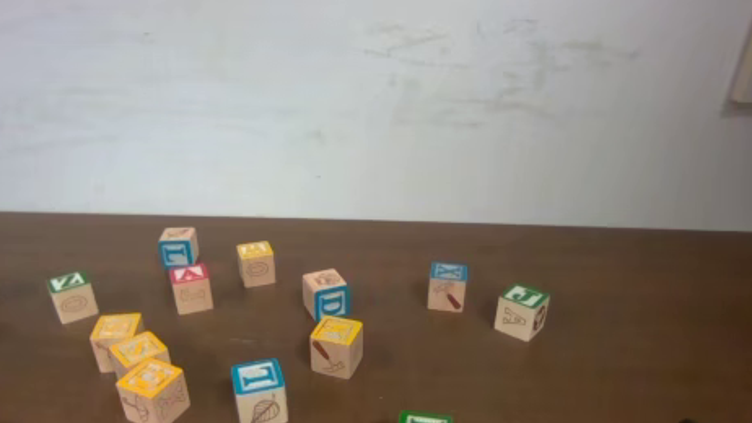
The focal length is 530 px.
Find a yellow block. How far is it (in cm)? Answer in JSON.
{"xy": [337, 329], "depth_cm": 38.1}
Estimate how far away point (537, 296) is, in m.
0.426
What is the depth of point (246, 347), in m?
0.417
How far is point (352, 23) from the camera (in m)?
0.538
